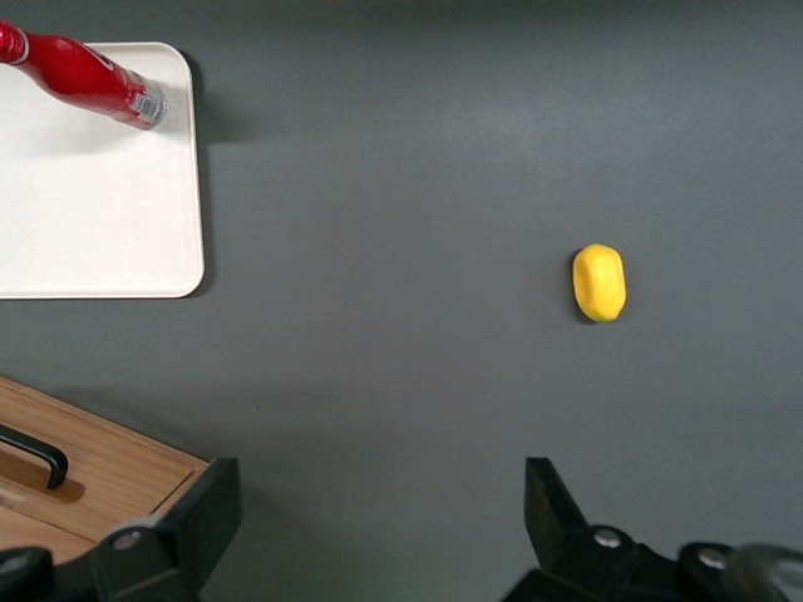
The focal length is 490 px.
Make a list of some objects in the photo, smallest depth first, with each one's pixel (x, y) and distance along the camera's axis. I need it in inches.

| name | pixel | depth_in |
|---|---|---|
| red bottle | [67, 69] | 15.0 |
| yellow lemon | [597, 271] | 19.1 |
| wooden drawer box | [117, 474] | 19.1 |
| white tray | [93, 205] | 20.8 |

